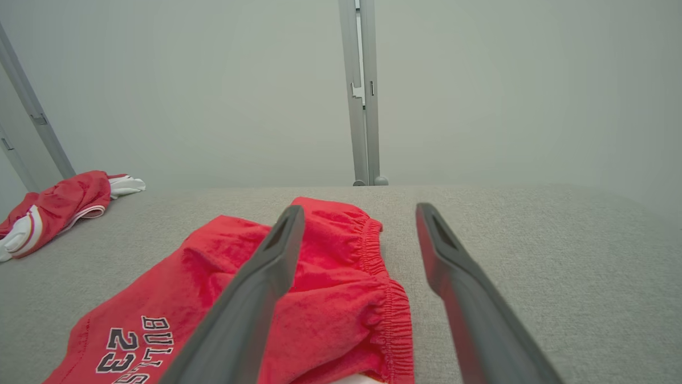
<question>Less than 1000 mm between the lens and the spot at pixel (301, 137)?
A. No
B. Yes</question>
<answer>B</answer>
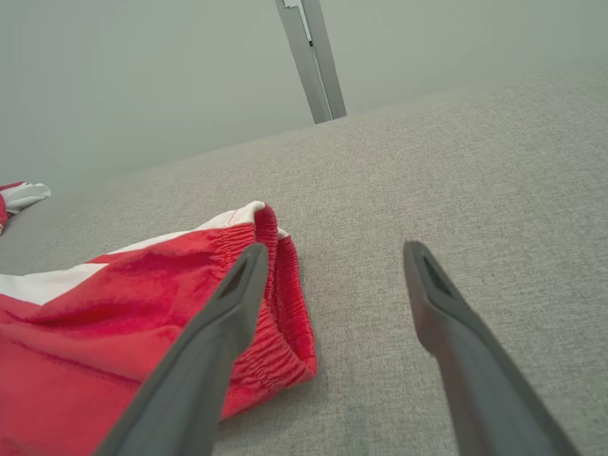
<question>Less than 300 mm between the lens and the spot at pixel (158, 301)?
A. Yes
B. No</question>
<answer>A</answer>
